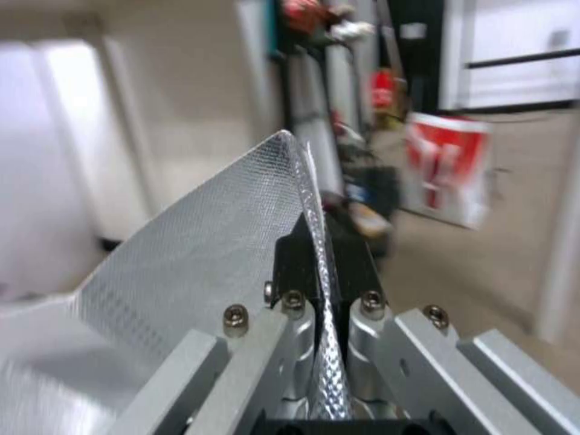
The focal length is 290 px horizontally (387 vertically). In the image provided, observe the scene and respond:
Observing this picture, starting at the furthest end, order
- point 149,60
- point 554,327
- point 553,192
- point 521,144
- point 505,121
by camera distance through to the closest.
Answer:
point 505,121, point 521,144, point 553,192, point 149,60, point 554,327

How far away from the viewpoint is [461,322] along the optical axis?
81.3 cm

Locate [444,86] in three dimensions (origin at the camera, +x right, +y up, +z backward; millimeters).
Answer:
(1288, 842, -2461)

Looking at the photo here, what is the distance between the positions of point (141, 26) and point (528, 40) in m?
2.661

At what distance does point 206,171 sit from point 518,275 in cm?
108.1

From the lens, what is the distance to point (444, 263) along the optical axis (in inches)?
40.77

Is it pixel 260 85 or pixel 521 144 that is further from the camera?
pixel 521 144

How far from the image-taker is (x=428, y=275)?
0.997 metres

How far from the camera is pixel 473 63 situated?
2367mm

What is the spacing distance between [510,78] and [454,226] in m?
1.745

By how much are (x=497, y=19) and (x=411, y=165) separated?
171.8 cm

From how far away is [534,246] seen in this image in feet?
3.396

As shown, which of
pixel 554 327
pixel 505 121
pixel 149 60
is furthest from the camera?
pixel 505 121

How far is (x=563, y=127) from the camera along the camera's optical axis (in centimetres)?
196.0

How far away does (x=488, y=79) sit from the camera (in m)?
2.360

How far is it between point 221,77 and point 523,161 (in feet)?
5.502

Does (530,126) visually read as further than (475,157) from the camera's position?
Yes

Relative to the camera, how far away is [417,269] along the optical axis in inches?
40.79

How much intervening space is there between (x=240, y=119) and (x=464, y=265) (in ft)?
2.797

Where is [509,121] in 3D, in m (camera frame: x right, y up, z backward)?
(1.715, 0.583, -2.291)

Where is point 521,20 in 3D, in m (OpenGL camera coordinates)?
(1.710, 1.117, -2.169)

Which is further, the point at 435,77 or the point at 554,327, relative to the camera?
the point at 435,77

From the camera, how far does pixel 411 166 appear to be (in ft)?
4.180
